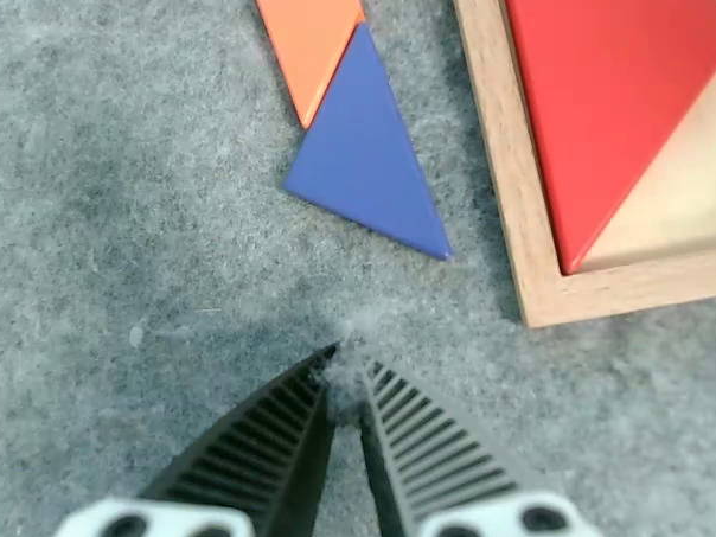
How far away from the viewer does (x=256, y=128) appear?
0.156 metres

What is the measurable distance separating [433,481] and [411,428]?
0.013m

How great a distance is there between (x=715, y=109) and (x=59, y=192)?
7.19 inches

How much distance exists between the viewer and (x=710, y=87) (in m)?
0.130

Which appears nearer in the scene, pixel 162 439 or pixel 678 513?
pixel 678 513

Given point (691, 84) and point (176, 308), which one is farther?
point (176, 308)

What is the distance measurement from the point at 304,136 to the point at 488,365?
80 mm

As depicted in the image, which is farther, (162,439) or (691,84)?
(162,439)

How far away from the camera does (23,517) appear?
15.5 cm

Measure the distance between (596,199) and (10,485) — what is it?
0.181 m

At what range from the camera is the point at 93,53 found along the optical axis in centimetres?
17.2

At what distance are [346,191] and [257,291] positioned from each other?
3.8cm

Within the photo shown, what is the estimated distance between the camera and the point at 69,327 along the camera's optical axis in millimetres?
160

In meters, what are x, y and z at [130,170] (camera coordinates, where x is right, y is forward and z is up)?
(-0.068, 0.163, 0.030)

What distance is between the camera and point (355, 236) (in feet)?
0.476

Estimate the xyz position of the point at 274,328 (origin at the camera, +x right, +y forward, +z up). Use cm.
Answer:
(-2.3, 14.6, -1.7)

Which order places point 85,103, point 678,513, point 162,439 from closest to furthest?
point 678,513
point 162,439
point 85,103

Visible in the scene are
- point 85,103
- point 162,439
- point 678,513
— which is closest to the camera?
point 678,513

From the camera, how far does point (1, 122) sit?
0.176 m

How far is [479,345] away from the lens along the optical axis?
0.134 m

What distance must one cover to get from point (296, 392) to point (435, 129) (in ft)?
0.257

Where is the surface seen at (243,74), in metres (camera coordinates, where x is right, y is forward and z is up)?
(-0.034, 0.159, 0.057)

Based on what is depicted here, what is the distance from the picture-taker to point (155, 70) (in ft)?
0.544
